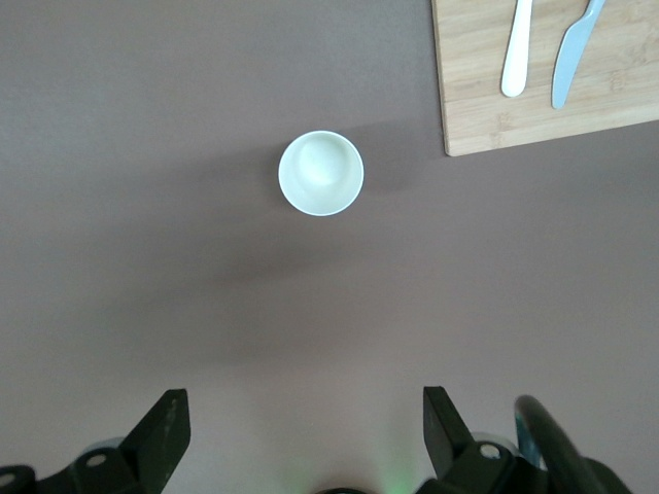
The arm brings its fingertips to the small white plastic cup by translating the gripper 0.003 metres to the right, 0.116 metres up and 0.286 metres forward.
